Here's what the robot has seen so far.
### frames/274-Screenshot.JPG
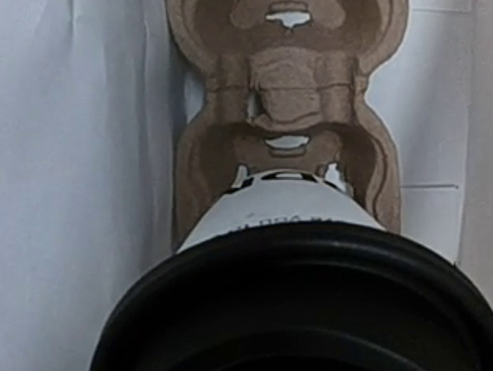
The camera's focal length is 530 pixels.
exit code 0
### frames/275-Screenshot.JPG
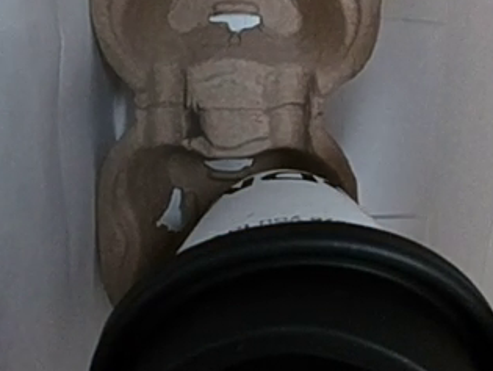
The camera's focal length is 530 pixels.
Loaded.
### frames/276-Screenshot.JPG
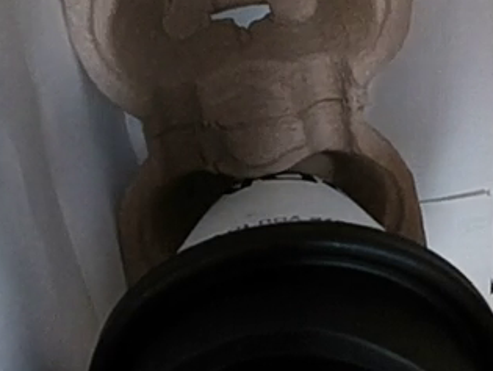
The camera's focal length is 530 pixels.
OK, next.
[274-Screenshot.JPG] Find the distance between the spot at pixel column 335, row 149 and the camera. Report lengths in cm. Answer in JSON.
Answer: {"result_cm": 24.9}
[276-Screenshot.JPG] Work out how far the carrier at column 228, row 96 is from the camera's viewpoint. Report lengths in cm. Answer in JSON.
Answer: {"result_cm": 16.8}
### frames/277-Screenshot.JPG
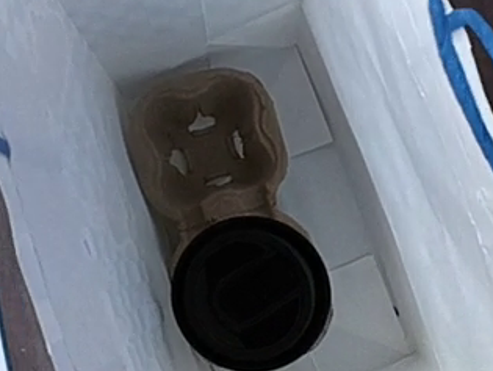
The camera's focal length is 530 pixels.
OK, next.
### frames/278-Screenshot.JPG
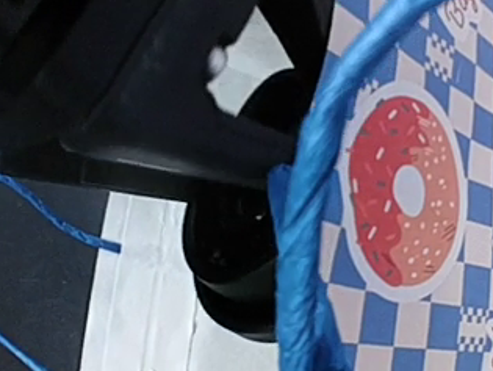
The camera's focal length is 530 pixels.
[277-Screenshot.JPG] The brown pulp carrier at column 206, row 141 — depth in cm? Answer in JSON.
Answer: {"result_cm": 42.3}
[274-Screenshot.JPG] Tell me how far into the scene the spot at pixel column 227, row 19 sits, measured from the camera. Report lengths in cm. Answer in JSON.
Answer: {"result_cm": 24.6}
